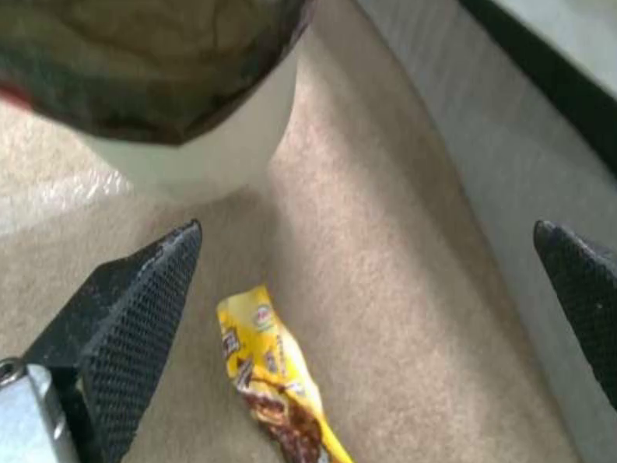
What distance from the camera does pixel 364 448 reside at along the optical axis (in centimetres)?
40.0

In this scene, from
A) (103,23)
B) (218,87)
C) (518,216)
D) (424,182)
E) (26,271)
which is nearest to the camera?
(103,23)

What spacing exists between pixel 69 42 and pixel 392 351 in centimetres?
39.3

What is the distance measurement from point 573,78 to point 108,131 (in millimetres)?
312

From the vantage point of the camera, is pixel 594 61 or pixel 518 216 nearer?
pixel 594 61

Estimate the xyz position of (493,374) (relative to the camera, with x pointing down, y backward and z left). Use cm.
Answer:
(13.1, -44.5, -22.5)

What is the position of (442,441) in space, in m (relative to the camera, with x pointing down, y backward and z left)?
(0.173, -0.407, -0.148)

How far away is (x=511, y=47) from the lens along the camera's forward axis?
1.117 ft

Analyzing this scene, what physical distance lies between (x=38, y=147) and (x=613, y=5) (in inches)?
26.14

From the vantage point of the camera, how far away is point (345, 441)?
401 millimetres

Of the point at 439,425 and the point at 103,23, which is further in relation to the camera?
the point at 439,425

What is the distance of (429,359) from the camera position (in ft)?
1.472

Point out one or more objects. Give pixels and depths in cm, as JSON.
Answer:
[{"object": "wrapper", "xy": [283, 383], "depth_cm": 40.7}]

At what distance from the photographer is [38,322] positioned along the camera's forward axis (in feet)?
1.449

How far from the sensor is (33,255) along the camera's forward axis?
480 millimetres

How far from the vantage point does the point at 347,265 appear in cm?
50.5

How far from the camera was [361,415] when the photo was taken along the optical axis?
41.6 cm

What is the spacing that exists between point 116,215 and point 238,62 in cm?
39.3
